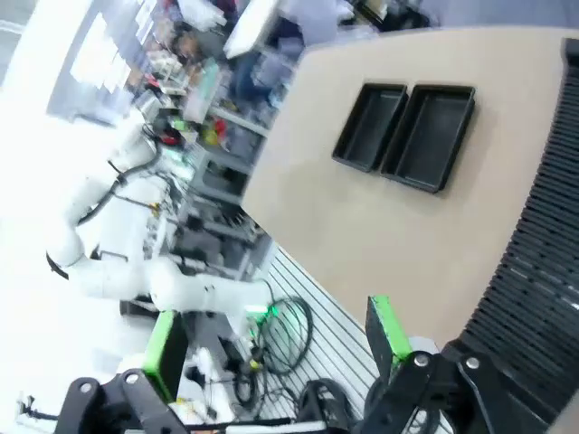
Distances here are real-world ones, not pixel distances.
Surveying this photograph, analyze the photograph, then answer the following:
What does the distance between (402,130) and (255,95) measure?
9.266ft

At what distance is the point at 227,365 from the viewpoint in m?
1.104

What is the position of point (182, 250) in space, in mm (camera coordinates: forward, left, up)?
(2880, 998, -249)

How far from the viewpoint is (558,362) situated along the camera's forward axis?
0.252 metres

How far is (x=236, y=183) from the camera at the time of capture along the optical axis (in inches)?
118.07

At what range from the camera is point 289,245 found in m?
0.813

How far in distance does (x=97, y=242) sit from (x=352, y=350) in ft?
7.495

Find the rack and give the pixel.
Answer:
(535,272)

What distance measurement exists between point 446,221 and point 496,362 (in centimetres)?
22.7

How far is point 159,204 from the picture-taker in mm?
2806

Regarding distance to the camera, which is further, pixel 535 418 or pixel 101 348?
pixel 101 348

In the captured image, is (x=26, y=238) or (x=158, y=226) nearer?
(x=158, y=226)

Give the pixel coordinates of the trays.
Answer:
(433, 136)

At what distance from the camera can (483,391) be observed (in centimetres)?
7.9

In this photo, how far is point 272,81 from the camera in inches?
125.93

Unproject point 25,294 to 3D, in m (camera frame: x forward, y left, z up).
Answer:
(2.665, 2.882, -0.767)

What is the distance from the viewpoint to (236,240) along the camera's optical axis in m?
3.182

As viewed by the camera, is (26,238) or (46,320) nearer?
(46,320)

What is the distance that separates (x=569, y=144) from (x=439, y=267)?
262 millimetres
